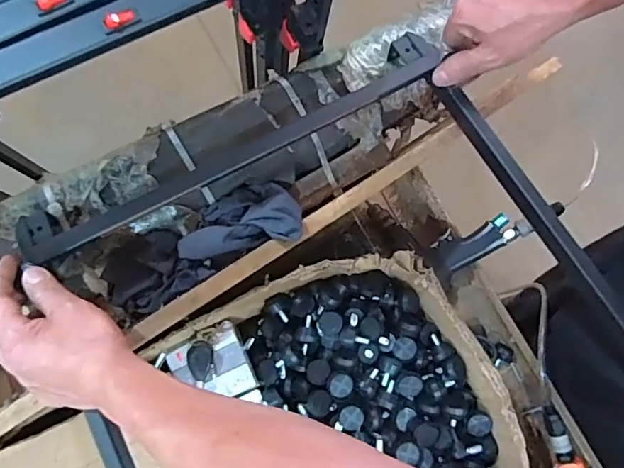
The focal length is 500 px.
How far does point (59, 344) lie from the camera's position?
40.3cm

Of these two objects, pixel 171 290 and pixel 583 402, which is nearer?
pixel 171 290

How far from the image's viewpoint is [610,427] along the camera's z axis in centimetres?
61.9

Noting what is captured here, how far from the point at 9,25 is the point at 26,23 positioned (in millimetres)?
13

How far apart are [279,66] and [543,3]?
0.368 meters

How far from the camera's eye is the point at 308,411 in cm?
57.6

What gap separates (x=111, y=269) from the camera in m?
0.550

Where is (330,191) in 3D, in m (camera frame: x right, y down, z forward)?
(0.023, -0.052, 0.611)

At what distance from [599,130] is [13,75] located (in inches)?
76.73

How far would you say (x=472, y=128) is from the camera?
21.62 inches

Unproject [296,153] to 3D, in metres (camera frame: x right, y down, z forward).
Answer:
(-0.018, -0.093, 0.577)

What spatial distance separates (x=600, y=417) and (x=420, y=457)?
0.254 meters

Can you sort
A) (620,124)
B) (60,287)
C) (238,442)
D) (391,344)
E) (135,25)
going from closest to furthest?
1. (238,442)
2. (135,25)
3. (60,287)
4. (391,344)
5. (620,124)

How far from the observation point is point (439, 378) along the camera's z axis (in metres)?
0.581

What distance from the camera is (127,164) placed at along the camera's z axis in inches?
22.08

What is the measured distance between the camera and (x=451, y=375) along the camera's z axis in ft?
1.892

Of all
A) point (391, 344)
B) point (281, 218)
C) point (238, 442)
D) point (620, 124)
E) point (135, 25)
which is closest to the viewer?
point (238, 442)

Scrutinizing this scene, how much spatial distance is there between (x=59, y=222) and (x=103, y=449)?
24.5cm

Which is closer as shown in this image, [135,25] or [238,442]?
[238,442]

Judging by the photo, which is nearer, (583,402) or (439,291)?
(439,291)

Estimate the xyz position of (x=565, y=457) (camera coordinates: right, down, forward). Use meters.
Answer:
(0.326, 0.288, 0.639)

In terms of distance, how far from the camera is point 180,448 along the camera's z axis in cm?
34.2

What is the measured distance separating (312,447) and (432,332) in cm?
33.0
